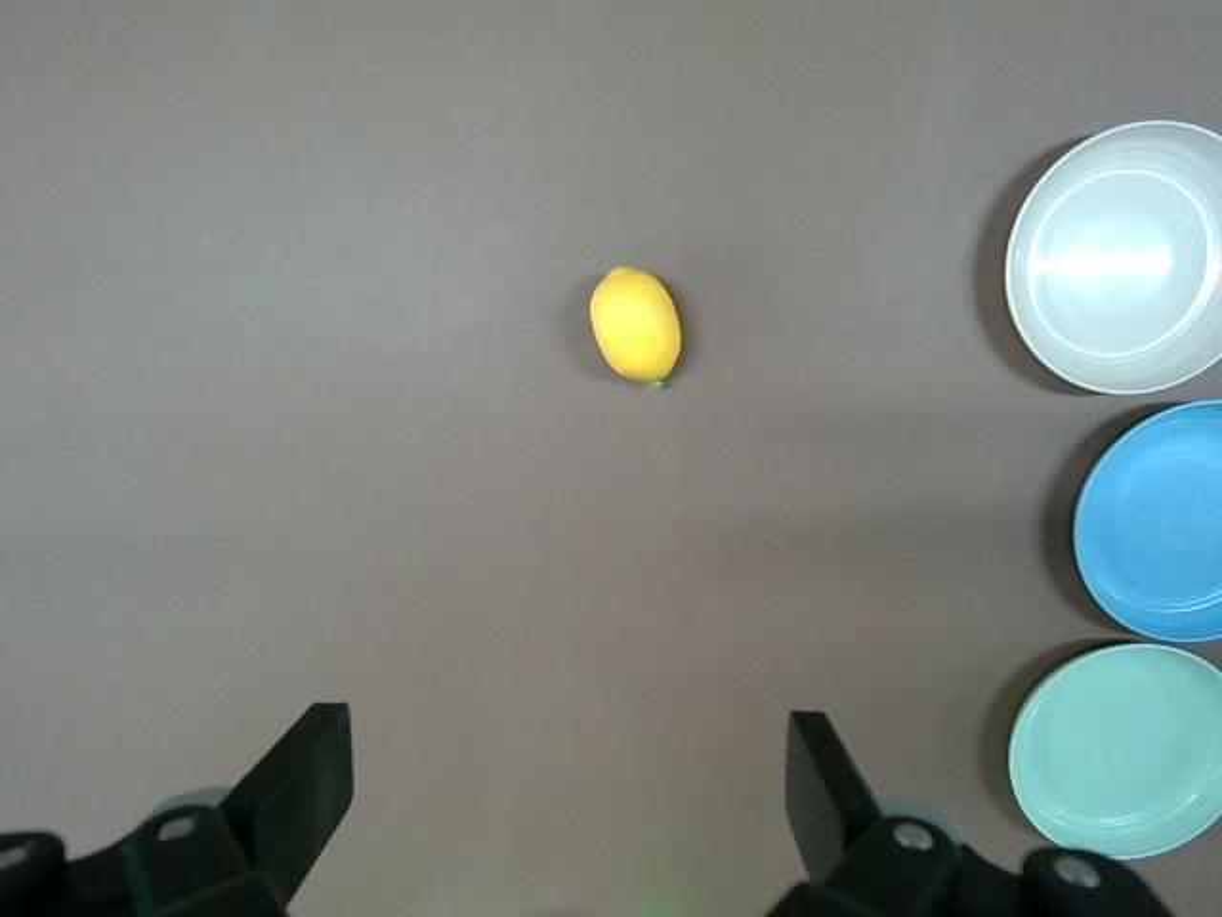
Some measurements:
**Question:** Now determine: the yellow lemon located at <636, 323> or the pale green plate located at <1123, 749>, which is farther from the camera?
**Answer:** pale green plate

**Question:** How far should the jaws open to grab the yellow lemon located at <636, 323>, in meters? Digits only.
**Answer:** 0.063

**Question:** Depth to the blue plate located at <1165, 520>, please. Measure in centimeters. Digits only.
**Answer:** 59.8

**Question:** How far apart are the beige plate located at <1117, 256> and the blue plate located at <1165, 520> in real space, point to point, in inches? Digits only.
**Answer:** 8.6

